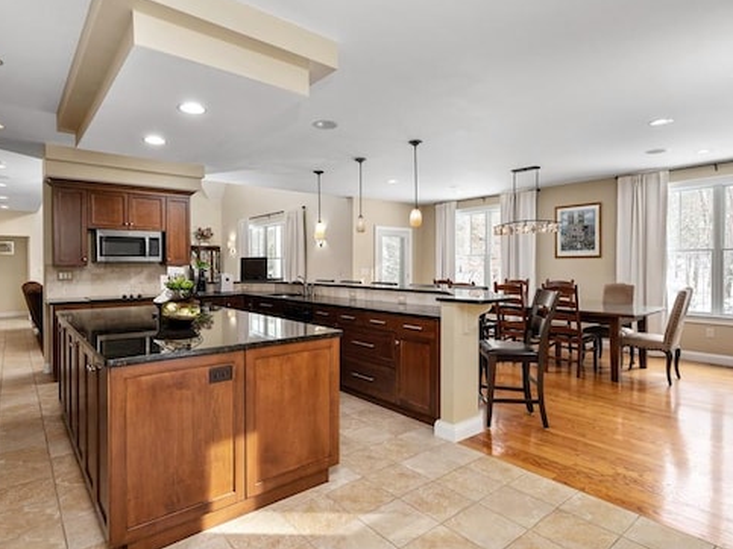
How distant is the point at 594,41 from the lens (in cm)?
262

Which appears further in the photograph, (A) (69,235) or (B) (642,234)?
(B) (642,234)

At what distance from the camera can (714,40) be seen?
264 cm

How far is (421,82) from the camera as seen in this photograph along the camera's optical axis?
3.15 metres

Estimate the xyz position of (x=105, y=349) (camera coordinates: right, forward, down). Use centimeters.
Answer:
(-118, 194, 34)

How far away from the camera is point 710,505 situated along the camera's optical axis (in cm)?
240

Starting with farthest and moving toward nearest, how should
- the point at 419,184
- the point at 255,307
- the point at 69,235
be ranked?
the point at 419,184, the point at 255,307, the point at 69,235

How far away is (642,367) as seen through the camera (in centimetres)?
547

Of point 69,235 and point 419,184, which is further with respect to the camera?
point 419,184

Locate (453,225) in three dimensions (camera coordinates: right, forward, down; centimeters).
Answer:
(168, 873, -98)

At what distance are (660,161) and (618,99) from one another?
8.82 ft

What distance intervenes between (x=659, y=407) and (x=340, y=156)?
4.07 metres

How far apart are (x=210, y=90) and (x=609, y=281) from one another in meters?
6.30

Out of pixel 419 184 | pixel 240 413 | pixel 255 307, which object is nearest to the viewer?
pixel 240 413

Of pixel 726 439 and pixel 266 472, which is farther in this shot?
pixel 726 439

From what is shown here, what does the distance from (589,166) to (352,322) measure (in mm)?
4006

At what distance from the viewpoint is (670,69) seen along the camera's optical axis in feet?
9.87

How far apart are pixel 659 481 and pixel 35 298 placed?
8204 mm

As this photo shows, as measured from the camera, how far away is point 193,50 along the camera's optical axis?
2.16m

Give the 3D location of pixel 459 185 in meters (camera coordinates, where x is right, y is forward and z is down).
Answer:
(1.48, 7.16, -1.44)

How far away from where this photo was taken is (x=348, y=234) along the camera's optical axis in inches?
326

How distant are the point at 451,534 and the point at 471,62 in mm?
2702

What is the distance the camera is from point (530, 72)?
118 inches
